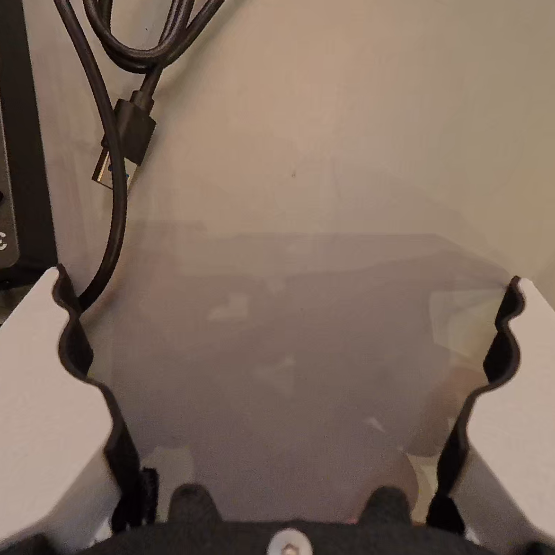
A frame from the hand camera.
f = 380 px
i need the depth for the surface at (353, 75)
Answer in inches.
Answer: 6
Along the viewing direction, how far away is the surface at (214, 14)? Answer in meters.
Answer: 0.16
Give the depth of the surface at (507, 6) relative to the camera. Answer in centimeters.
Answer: 16
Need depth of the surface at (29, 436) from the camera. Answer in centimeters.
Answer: 7
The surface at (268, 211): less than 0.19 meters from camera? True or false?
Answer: True.
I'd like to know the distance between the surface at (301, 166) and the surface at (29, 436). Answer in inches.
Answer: 5
